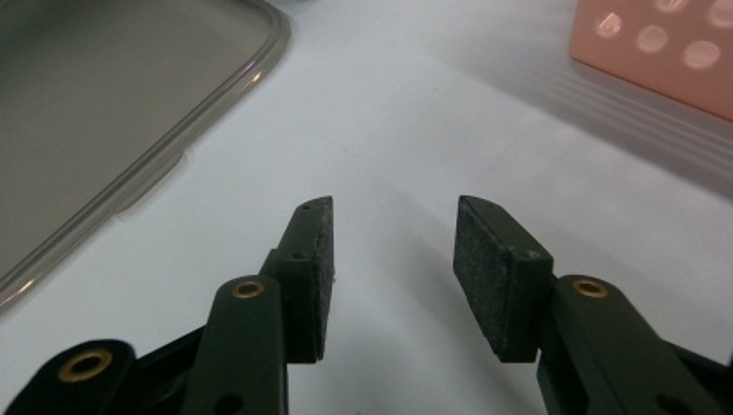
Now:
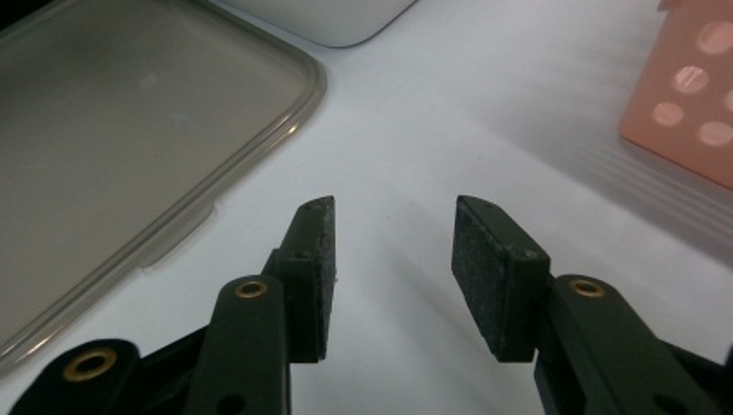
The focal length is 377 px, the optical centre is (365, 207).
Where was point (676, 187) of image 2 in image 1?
[621, 101]
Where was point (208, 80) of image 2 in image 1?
[176, 37]
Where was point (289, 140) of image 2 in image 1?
[256, 87]
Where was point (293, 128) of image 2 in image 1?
[257, 76]
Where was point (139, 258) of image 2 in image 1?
[114, 205]
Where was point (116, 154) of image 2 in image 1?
[90, 113]
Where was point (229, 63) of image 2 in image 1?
[196, 18]
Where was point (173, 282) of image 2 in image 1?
[148, 224]
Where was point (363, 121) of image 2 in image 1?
[326, 64]
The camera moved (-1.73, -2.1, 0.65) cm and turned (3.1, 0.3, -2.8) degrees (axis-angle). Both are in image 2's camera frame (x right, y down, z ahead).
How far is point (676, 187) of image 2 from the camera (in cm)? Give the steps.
Match in image 1: (621, 101)
Lens distortion: small
With the camera's turn undone = (621, 101) rotated by (-3.1, -0.3, 2.8) degrees = (619, 135)
Disparity in x = 619 - 676 = -57 px
Pixels from centre = 619 - 365 = 254 px
Depth = (focal length * move right - pixels from centre * move ahead) / disparity = (377 * (-1.73) - 254 * 0.65) / (-57) = (-652.21 - 165.1) / (-57) = -817.31 / (-57) = 14.3 cm
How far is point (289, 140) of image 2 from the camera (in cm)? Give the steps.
Match in image 1: (256, 87)
Lens distortion: small
With the camera's turn undone = (256, 87) rotated by (-3.1, -0.3, 2.8) degrees = (261, 104)
Disparity in y = 104 - 140 = -36 px
Pixels from centre = 104 - 207 = -103 px
Depth = (focal length * move down - pixels from centre * move ahead) / disparity = (377 * (-2.1) - (-103) * 0.65) / (-36) = (-791.7 - (-66.95)) / (-36) = -724.75 / (-36) = 20.1 cm
